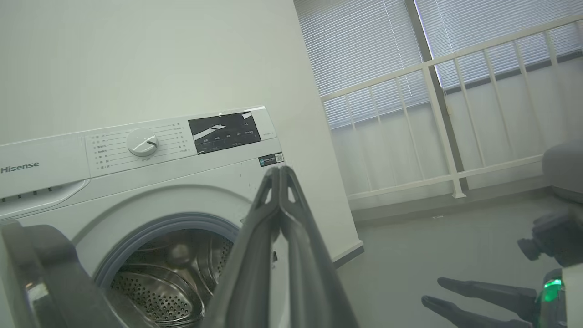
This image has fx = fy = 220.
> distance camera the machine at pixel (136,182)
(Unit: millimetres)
433 mm
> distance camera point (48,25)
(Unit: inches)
31.3 in
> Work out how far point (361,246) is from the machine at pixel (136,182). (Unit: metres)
1.349 m
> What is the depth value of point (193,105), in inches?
40.6 in
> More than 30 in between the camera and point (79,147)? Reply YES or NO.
NO
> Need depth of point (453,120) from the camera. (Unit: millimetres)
1701 mm
